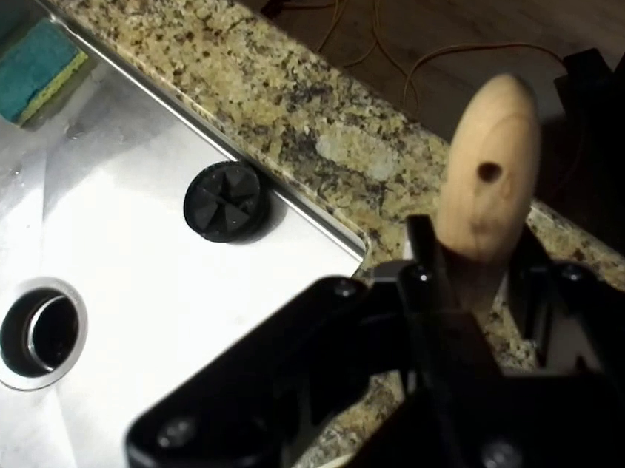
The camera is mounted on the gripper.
| the black drain cover at pixel <224, 199> to the sponge at pixel <40, 62> straight line | 28.5 cm. |
| nearest pick (the sponge at pixel <40, 62>, the wooden cooking stick at pixel <488, 188>) | The wooden cooking stick. |
| the black drain cover at pixel <224, 199> grasp width | 8.6 cm. |
| lens-to-black drain cover at pixel <224, 199> distance | 53.6 cm. |
